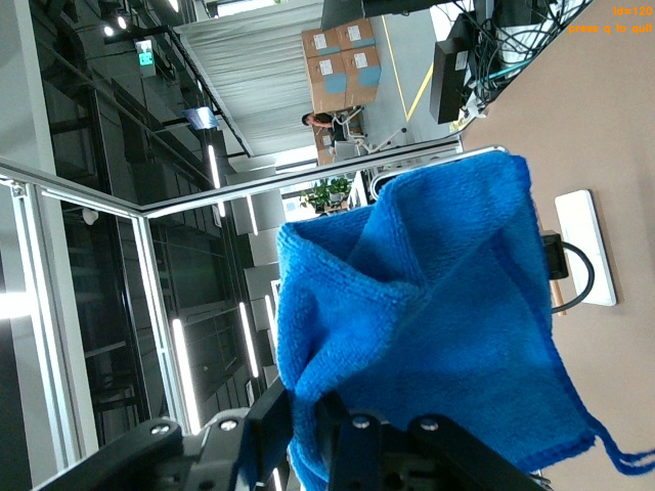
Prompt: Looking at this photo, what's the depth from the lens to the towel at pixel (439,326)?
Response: 0.147 metres.

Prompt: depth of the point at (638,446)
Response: 0.837 metres.

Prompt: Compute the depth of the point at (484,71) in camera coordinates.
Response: 1.076 metres.

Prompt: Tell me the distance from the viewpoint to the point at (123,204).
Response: 1.256 metres.

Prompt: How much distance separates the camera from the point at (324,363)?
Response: 0.122 metres.

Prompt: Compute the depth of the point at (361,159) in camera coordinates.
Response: 1.405 metres.

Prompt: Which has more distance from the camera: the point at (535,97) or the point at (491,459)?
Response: The point at (535,97).

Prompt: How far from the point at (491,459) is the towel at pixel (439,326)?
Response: 0.055 metres.

